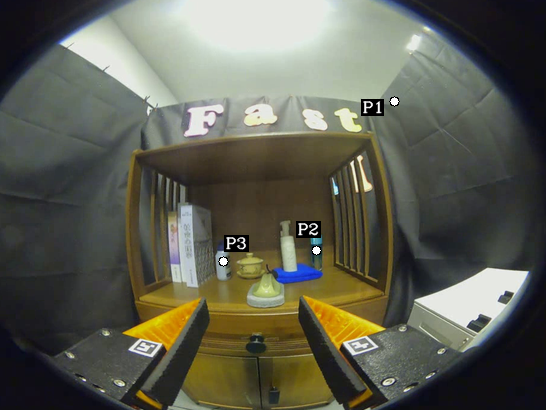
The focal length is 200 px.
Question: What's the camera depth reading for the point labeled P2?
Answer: 57.8 cm

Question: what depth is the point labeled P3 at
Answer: 52.3 cm

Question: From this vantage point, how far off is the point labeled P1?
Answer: 105.3 cm

